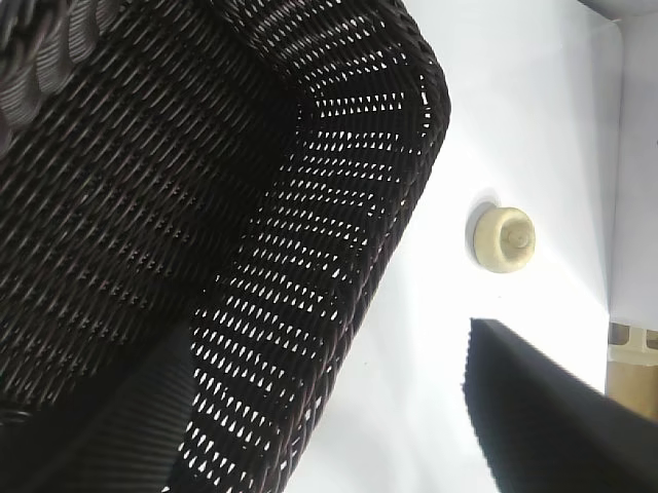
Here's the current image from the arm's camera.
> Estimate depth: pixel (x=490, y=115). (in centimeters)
About 46.3 cm
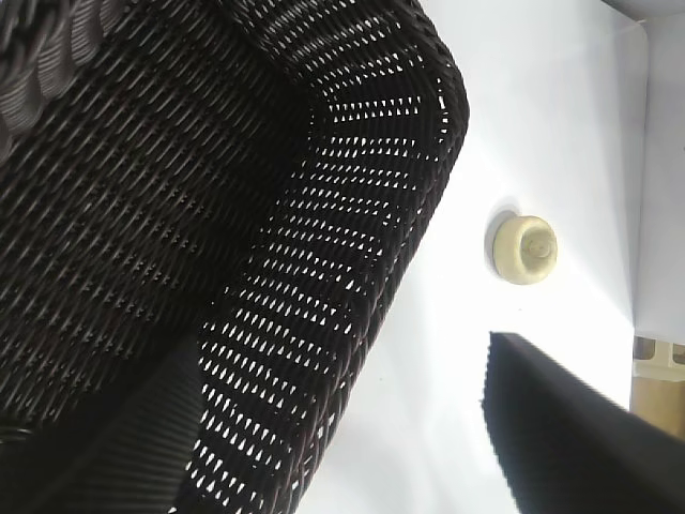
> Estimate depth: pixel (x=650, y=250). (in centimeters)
About 63.1 cm
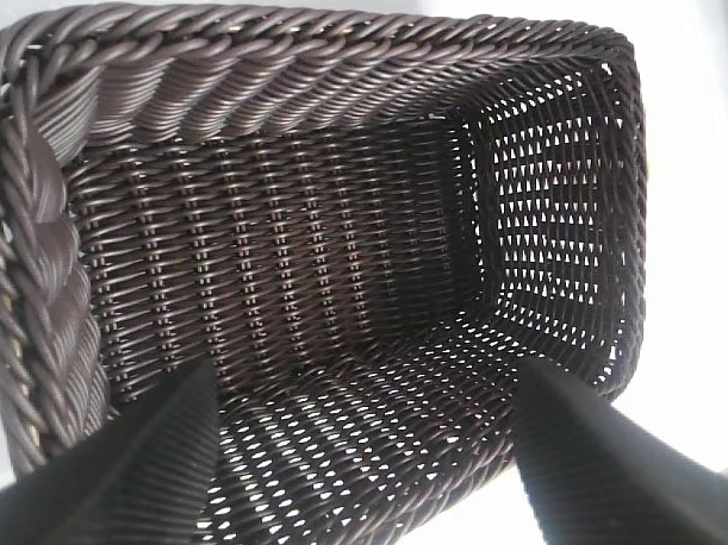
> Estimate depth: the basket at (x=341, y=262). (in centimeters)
About 30.8 cm
